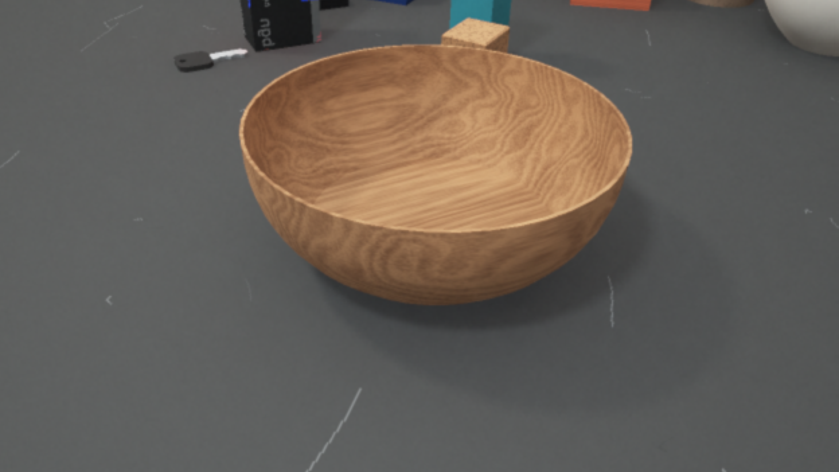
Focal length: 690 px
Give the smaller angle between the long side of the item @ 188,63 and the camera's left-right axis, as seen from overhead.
29 deg.
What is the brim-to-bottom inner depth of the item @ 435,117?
4.5cm.
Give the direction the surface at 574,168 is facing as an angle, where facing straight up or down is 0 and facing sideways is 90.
61 deg.
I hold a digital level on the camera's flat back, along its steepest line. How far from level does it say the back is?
53 deg.
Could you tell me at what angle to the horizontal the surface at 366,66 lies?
86 deg.
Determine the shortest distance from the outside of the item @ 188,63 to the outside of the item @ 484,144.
14.2cm.
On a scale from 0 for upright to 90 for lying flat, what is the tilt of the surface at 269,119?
7 deg.
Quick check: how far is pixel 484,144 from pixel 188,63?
19.7cm.
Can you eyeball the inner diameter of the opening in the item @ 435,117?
13.4cm.
